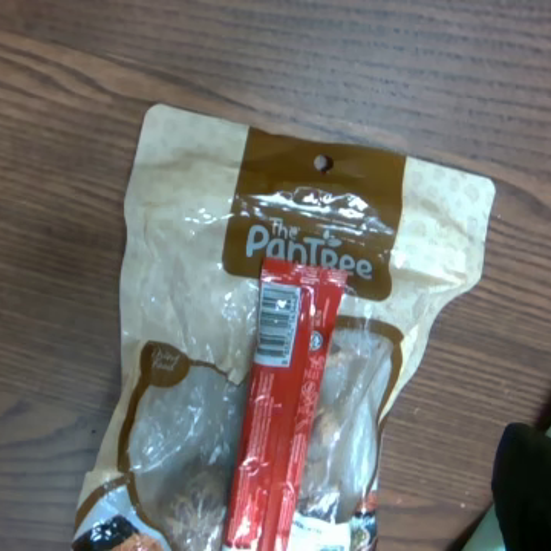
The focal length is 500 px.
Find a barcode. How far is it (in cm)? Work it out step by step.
Position in the image: (280, 296)
Edges: (274, 366), (281, 285)
Apparent size = √((281 - 274)² + (366 - 285)²) = 81 px
Physical size ≈ 3.2 cm
Distance from the camera = focal length · physical size / apparent size = 500 · 3.2 / 81 = 19.8 cm
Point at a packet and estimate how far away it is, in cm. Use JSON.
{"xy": [244, 196], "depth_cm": 20.3}
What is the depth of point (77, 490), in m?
0.251
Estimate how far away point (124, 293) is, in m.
0.217
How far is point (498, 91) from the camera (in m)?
0.210
